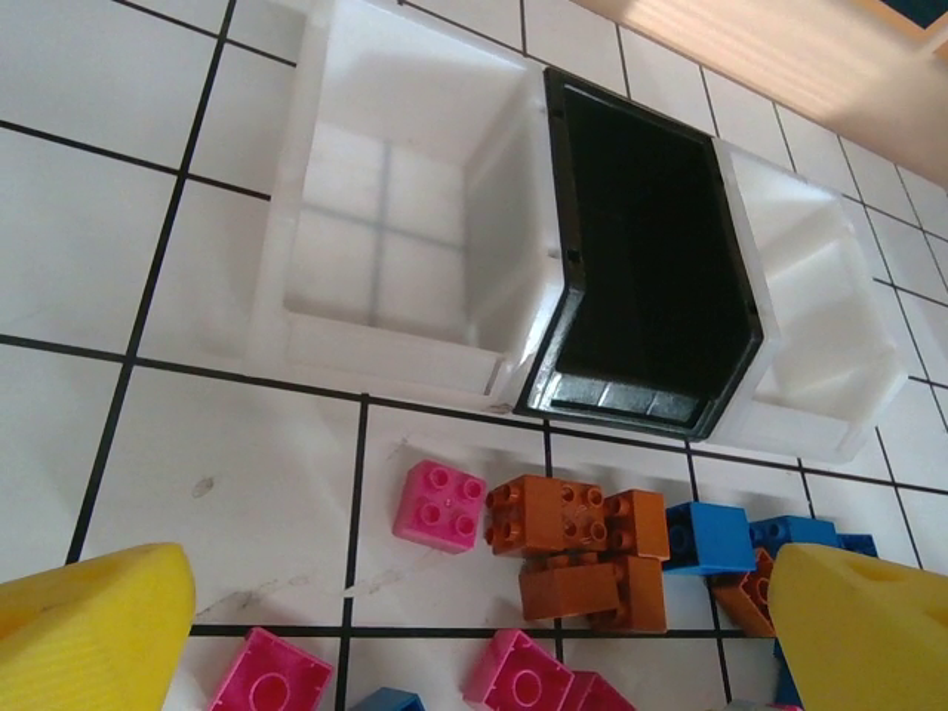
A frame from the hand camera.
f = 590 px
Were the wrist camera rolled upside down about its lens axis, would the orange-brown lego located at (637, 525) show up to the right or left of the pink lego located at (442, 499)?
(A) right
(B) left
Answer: B
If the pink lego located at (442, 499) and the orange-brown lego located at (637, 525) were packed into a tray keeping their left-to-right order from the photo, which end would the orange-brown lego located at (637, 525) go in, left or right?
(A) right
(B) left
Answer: A
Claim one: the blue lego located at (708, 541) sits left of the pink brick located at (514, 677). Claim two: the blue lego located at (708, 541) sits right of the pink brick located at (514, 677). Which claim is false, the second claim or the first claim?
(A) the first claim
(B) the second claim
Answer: A
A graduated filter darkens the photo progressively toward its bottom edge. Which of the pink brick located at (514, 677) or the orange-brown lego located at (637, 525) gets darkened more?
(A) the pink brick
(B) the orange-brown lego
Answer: A
